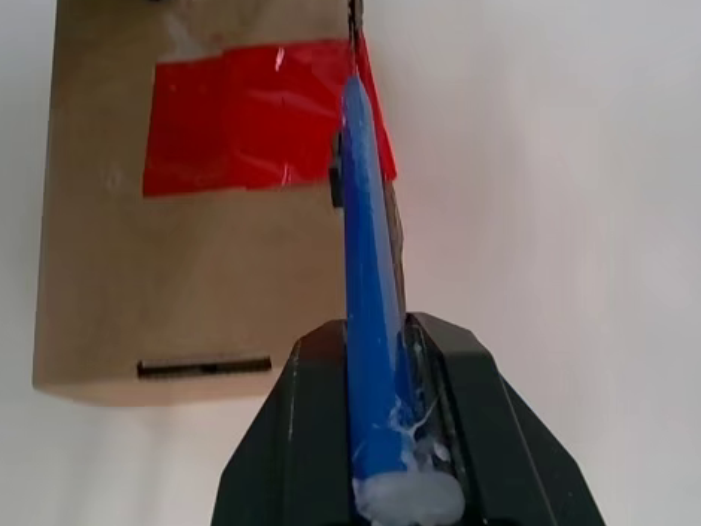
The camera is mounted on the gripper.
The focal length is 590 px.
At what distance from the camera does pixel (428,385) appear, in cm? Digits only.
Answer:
7.2
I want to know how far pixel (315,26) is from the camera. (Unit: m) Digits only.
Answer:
0.169
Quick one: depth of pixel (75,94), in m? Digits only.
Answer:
0.164
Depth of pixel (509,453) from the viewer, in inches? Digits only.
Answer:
2.4
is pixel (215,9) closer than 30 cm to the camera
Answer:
Yep
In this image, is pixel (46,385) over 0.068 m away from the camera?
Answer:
Yep
